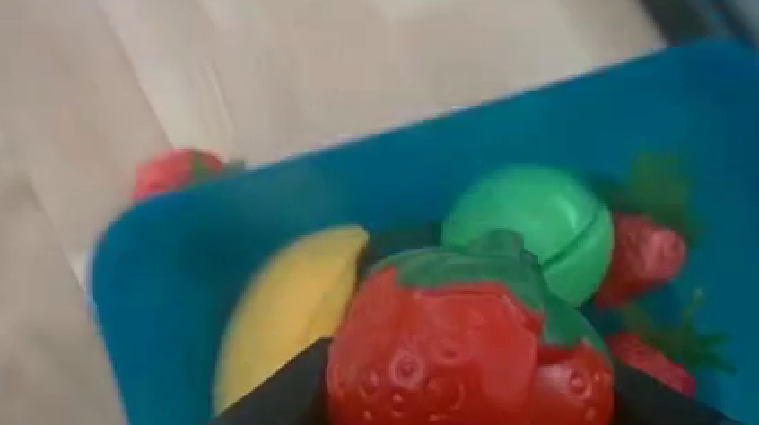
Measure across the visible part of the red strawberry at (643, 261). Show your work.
Physical span: about 2.6 cm
Edge pixels: (635, 298), (652, 221)
Span in pixels = sqrt((652 - 635)^2 + (298 - 221)^2) = 79 px
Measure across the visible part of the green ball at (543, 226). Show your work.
Physical span: about 4.6 cm
Edge pixels: (469, 190), (608, 257)
Span in pixels = sqrt((608 - 469)^2 + (257 - 190)^2) = 154 px
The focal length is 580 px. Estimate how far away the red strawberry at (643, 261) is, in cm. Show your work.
Depth = focal length * physical span / span in pixels = 580 * 2.6 / 79 = 19.1 cm
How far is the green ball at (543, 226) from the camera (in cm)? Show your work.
Depth = focal length * physical span / span in pixels = 580 * 4.6 / 154 = 17.3 cm
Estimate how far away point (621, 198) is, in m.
0.195
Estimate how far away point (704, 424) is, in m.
0.072
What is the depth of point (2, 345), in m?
0.184
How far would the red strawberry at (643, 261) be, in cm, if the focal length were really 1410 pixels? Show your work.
Depth = focal length * physical span / span in pixels = 1410 * 2.6 / 79 = 46.4 cm
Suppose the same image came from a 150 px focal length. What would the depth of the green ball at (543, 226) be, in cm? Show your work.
Depth = focal length * physical span / span in pixels = 150 * 4.6 / 154 = 4.5 cm
